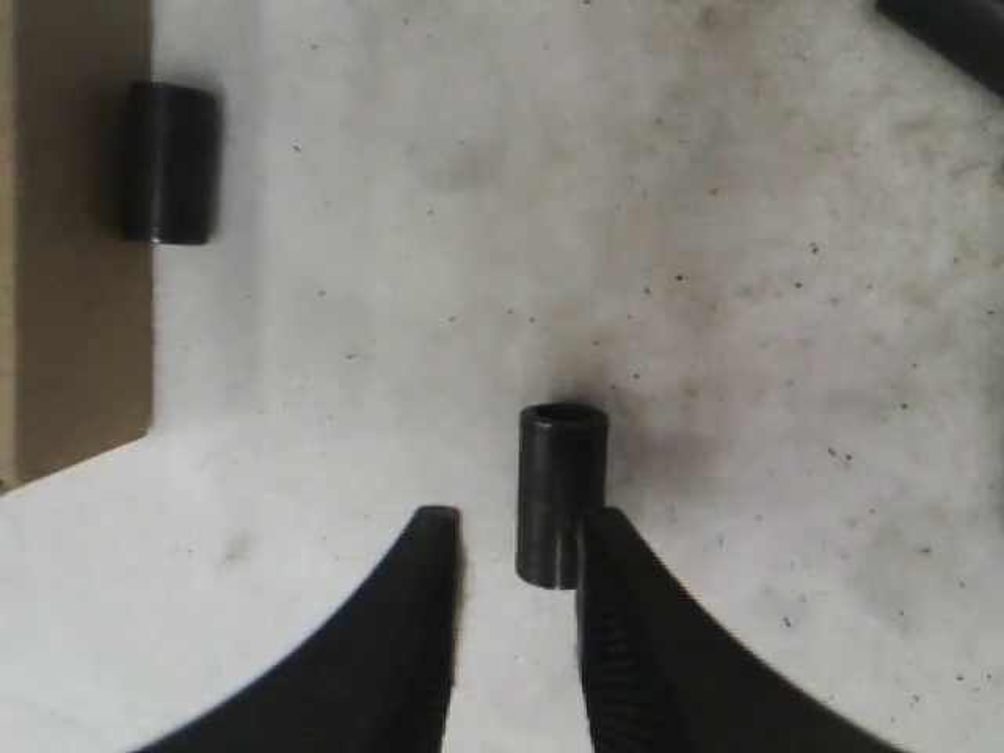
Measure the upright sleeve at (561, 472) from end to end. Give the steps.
Actual span ≈ 3.7 cm
Opposite edges: (558, 589), (564, 402)
Span in pixels = √((564 - 558)² + (589 - 402)²) = 187 px
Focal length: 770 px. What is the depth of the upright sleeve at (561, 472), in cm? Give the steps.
Distance from the camera = focal length × actual span / span in pixels = 770 × 3.7 / 187 = 15.2 cm
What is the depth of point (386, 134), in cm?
17.0
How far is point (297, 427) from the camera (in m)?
0.18
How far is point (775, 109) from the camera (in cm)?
14.9
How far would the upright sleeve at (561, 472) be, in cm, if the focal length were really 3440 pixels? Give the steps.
Distance from the camera = focal length × actual span / span in pixels = 3440 × 3.7 / 187 = 68.1 cm
